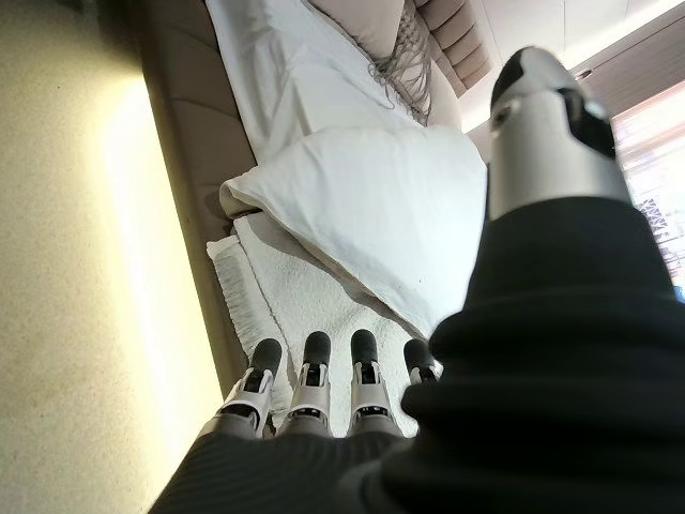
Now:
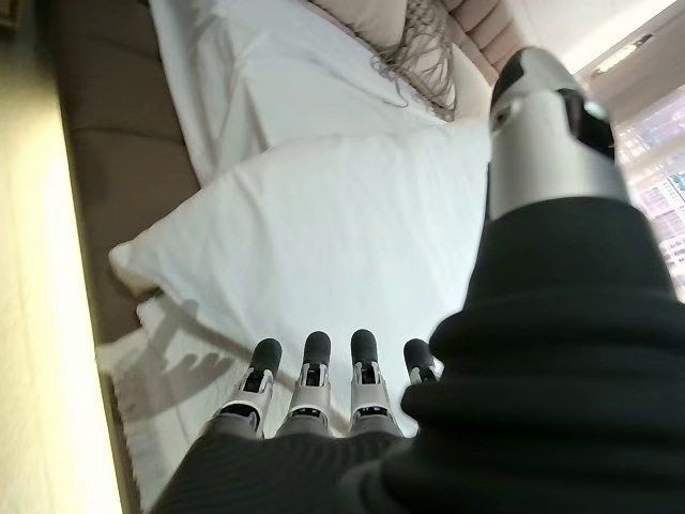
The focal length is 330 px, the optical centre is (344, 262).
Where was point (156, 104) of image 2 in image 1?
[221, 86]
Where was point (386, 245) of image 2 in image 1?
[390, 198]
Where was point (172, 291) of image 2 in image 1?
[270, 207]
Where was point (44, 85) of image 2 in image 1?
[119, 55]
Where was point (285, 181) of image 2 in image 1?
[333, 151]
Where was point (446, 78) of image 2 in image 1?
[424, 88]
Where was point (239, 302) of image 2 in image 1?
[309, 218]
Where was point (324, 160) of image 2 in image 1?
[354, 141]
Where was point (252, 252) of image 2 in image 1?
[316, 190]
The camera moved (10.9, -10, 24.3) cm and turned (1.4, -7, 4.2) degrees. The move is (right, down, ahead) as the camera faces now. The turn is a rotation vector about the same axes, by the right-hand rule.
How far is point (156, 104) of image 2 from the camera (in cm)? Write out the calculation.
In image 1: (221, 86)
Lens distortion: small
With the camera's turn undone = (221, 86) rotated by (-1.4, 7, -4.2) degrees = (255, 110)
Disparity in x = 255 - 156 = 99 px
Pixels from centre = 255 - 344 = -89 px
Depth = (focal length * move right - pixels from centre * move ahead) / disparity = (330 * 10.9 - (-89) * 24.3) / 99 = (3597 - (-2162.7)) / 99 = 5759.7 / 99 = 58.2 cm
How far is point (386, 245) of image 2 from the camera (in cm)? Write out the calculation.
In image 1: (390, 198)
Lens distortion: small
With the camera's turn undone = (390, 198) rotated by (-1.4, 7, -4.2) degrees = (427, 200)
Disparity in y = 200 - 245 = -45 px
Pixels from centre = 200 - 262 = -62 px
Depth = (focal length * move down - pixels from centre * move ahead) / disparity = (330 * (-10) - (-62) * 24.3) / (-45) = (-3300 - (-1506.6)) / (-45) = -1793.4 / (-45) = 39.9 cm
